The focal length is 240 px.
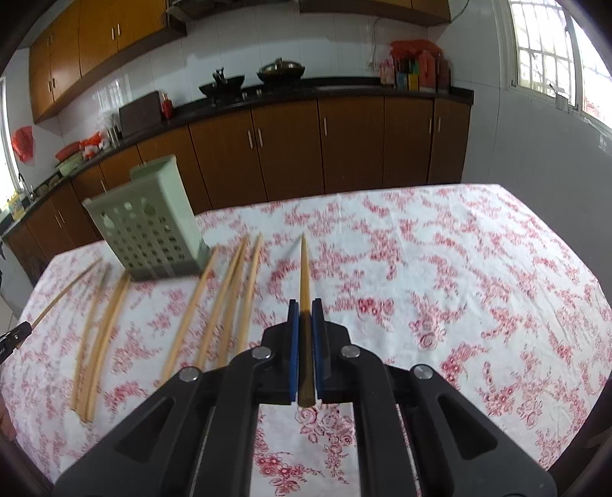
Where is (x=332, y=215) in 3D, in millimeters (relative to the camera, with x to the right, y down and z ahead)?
(42, -52, 353)

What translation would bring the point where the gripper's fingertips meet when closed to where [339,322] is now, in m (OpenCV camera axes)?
(0.031, 0.032, 0.081)

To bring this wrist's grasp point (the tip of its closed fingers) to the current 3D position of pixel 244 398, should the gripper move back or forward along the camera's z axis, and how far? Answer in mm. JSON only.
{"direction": "back", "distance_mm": 77}

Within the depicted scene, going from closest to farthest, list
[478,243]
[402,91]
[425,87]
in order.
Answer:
[478,243] < [402,91] < [425,87]

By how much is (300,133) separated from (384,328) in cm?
126.7

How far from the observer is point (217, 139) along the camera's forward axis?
1.169m

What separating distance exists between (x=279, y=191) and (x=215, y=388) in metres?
1.456

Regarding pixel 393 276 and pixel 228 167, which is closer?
pixel 393 276

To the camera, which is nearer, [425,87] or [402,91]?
[402,91]

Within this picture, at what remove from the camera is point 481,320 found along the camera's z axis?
184 millimetres

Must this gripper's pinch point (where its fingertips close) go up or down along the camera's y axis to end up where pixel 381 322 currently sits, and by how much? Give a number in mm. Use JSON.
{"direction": "down", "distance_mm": 32}

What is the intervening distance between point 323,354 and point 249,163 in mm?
1381

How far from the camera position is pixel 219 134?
1.151 metres

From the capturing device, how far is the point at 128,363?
178 millimetres

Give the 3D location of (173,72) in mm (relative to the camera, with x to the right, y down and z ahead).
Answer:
(-1011, -1360, 1201)

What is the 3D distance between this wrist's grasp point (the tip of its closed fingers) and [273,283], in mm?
134

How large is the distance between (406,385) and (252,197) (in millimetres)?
1484

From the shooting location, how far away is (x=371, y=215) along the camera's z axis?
0.345 meters

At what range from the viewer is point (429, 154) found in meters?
1.379

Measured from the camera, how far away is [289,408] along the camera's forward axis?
0.502 feet

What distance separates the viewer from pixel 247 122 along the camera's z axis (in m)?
1.139

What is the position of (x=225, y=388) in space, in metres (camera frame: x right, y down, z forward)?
(-0.022, 0.039, 0.055)

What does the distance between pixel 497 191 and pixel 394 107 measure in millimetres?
1063

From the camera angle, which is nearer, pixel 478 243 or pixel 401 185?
pixel 478 243

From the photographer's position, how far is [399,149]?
1349 millimetres

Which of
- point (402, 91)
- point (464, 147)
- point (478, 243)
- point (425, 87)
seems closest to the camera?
point (478, 243)

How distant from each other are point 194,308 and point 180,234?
3.33 inches
